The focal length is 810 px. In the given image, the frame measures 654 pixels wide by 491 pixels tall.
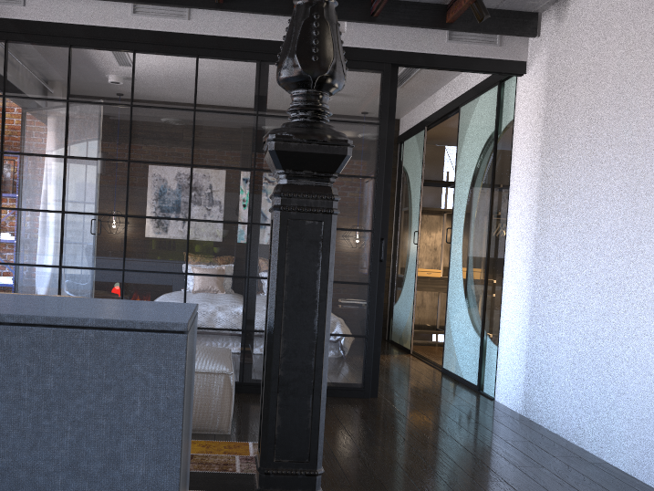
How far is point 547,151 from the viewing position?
5.37 meters

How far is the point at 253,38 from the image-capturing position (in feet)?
18.5

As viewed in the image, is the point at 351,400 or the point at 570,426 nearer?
the point at 570,426

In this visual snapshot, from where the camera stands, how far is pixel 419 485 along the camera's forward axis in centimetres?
355

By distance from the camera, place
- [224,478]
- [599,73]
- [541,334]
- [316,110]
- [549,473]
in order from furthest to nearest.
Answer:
[541,334] → [599,73] → [549,473] → [224,478] → [316,110]

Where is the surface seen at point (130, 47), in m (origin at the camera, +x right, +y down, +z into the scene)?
(-1.33, -1.35, 5.54)

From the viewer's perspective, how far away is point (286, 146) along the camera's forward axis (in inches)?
75.2

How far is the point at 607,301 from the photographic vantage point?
439 cm

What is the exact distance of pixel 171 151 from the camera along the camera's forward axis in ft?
18.3

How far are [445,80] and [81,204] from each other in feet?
12.7

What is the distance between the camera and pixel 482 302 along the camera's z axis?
20.9ft

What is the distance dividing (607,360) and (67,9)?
4072 millimetres

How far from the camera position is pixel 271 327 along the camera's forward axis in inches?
76.0

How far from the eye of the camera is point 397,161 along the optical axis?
10084 millimetres

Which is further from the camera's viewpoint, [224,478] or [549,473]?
[549,473]

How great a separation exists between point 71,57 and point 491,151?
322cm

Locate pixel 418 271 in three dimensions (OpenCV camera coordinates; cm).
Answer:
(108, 31, 961)

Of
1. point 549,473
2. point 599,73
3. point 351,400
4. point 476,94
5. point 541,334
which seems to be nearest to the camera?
point 549,473

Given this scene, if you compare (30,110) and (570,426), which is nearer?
(570,426)

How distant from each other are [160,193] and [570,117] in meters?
2.71

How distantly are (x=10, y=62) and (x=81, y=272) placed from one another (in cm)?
148

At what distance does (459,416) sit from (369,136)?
2.02 meters

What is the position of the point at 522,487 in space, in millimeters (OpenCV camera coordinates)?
(883, 1096, 3637)
